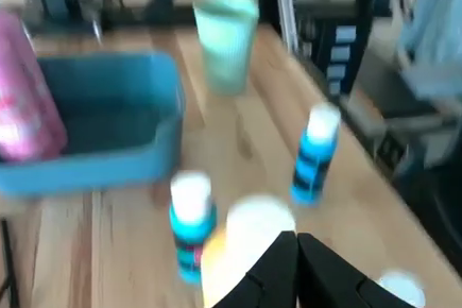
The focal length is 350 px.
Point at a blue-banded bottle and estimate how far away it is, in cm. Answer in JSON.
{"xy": [320, 136], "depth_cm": 30.5}
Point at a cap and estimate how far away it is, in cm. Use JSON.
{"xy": [324, 115], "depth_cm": 30.2}
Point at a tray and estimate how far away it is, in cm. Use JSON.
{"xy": [117, 89], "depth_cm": 40.4}
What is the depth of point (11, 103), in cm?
27.1
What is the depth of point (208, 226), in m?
0.24
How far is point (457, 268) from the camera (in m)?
0.33
